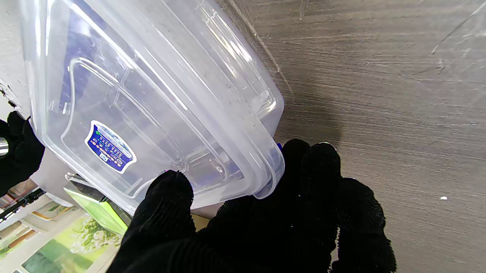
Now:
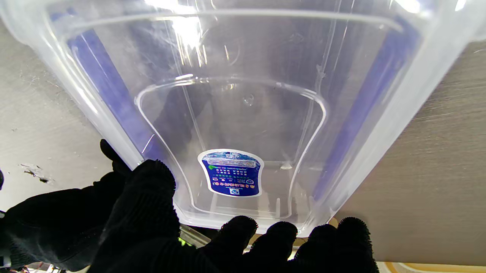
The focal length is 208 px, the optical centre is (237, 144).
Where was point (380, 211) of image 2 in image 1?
hidden
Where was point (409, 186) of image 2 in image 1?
hidden
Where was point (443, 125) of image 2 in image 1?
[366, 158]
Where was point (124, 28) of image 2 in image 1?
out of view
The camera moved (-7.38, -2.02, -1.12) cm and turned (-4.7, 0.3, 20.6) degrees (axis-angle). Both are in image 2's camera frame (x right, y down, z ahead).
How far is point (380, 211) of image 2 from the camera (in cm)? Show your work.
Same point in image 1: hidden, so can't triangulate
Estimated depth ~ 28.4 cm
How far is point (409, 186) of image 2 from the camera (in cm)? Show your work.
Same point in image 1: hidden, so can't triangulate
Estimated depth ~ 22.8 cm
